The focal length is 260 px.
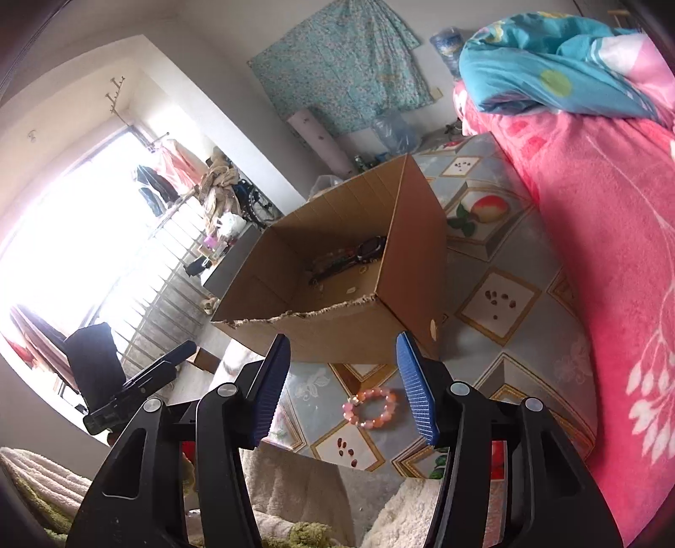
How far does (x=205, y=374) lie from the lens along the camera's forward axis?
5.087ft

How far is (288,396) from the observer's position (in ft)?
0.977

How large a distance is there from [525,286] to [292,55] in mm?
2282

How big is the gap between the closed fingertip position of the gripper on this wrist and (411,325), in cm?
6.9

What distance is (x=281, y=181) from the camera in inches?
72.38

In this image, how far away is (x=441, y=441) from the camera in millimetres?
60

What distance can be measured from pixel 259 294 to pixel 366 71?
2.003 m

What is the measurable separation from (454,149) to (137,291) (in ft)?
8.251

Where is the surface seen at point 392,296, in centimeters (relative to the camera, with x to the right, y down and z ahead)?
(3.1, 1.4, 16.6)

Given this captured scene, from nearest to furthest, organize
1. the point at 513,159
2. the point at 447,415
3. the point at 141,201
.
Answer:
the point at 447,415
the point at 513,159
the point at 141,201

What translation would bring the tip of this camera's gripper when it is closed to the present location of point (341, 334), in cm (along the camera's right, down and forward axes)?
(-0.3, 1.1, 7.4)

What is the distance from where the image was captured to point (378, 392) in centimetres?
22.6

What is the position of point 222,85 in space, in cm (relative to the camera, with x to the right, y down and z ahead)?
(-96.1, -149.2, 145.5)

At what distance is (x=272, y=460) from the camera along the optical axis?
1.079 ft

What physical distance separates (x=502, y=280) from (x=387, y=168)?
191 millimetres

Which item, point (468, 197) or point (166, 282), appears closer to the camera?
point (468, 197)

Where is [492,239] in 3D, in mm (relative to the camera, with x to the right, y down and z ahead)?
(164, -40, 252)

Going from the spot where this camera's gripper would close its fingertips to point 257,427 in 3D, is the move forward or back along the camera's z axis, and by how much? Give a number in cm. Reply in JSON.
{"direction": "back", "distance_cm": 6.3}

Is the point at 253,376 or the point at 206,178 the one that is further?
the point at 206,178

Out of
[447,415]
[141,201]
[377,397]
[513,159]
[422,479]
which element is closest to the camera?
[447,415]

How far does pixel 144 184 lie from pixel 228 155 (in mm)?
922

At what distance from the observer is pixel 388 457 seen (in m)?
0.175

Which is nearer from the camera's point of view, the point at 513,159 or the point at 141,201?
the point at 513,159

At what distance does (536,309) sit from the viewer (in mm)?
175

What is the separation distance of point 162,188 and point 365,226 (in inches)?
87.22

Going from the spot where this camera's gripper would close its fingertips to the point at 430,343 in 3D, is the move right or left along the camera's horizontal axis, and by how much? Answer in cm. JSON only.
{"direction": "right", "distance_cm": 7.1}

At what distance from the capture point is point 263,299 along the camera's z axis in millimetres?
400
